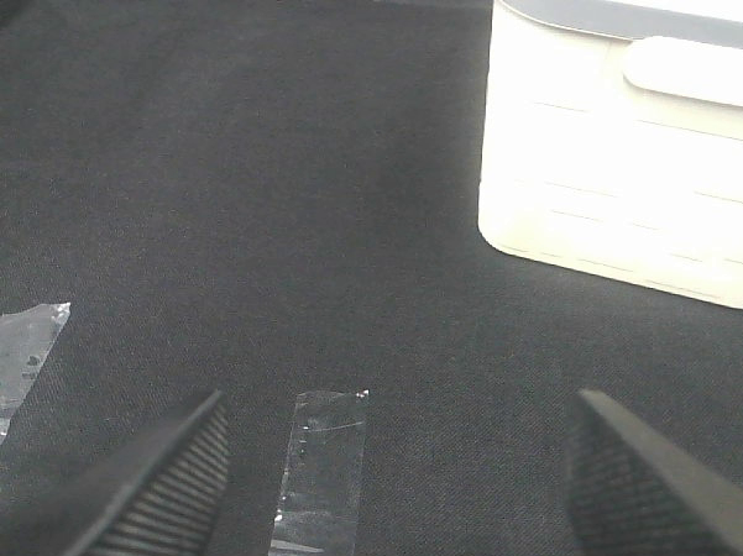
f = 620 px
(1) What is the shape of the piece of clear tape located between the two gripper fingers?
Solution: A long, narrow rectangle
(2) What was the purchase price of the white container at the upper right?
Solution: The price of the white container cannot be determined from the photo.
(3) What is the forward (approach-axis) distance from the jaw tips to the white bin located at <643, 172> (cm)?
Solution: 24.5 centimeters
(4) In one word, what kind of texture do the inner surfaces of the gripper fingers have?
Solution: Ridged
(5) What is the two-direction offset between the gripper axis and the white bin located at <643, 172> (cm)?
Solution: 14.5 centimeters right and 0.1 centimeters up
